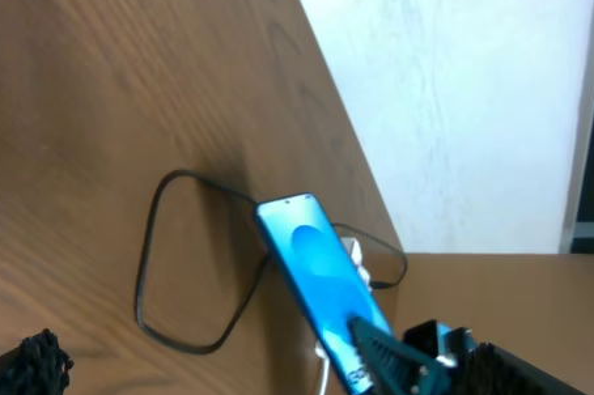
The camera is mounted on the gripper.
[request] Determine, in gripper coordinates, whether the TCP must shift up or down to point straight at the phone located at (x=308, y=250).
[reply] You'd move down.
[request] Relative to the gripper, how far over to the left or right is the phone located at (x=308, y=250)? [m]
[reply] Should be 0.033 m right.
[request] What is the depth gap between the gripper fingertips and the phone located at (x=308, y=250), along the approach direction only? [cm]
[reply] 21.6 cm along the approach axis.
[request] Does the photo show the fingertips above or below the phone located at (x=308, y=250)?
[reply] In the photo, the fingertips are below the phone located at (x=308, y=250).
